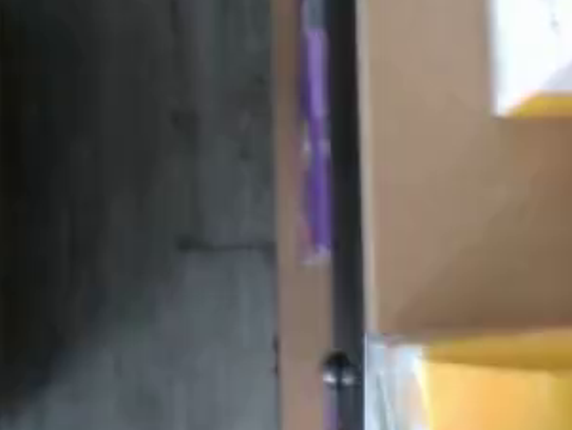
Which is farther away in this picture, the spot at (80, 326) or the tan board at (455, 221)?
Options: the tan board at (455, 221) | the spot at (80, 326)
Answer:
the spot at (80, 326)
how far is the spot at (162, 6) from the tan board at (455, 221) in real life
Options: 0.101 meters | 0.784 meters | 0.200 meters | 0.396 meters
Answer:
0.784 meters
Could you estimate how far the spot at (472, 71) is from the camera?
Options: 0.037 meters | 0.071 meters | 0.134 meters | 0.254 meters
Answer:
0.254 meters
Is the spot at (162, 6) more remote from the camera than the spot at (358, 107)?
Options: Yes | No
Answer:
Yes
